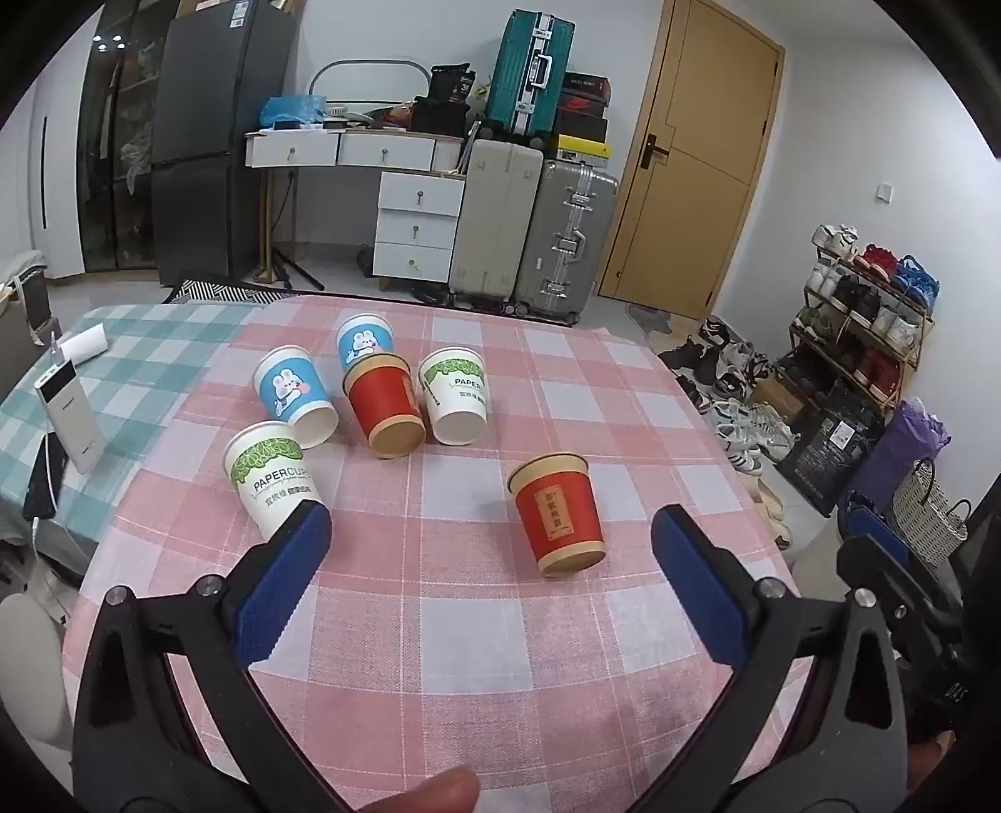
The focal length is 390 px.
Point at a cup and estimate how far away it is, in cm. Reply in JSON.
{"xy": [550, 486], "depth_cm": 30.2}
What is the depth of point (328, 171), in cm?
170.1
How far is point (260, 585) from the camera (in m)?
0.066
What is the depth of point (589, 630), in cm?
25.9
